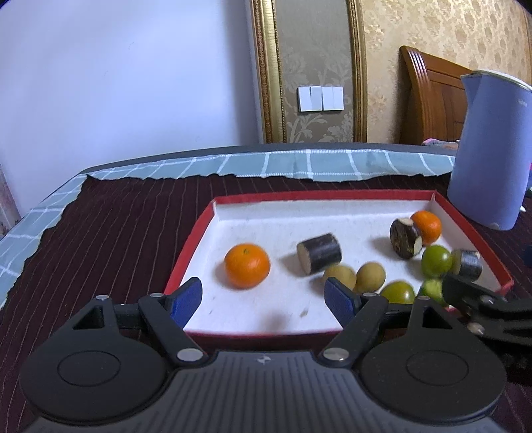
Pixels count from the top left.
The breadth of the orange is about forty-two millimetres.
From the lens, the dark maroon striped cloth located at (100, 233) is about three hundred thirty-five millimetres away.
Between the red-rimmed white tray located at (191, 248) and the light-blue check cloth located at (299, 163), the distance is three hundred eighteen millimetres.
The z-distance from the camera to the red-rimmed white tray is two hundred forty-four millimetres.
The range from the camera to the wooden headboard is seven hundred seventy-eight millimetres.
Of the light-blue check cloth located at (299, 163) and the orange, the camera is farther from the light-blue check cloth.
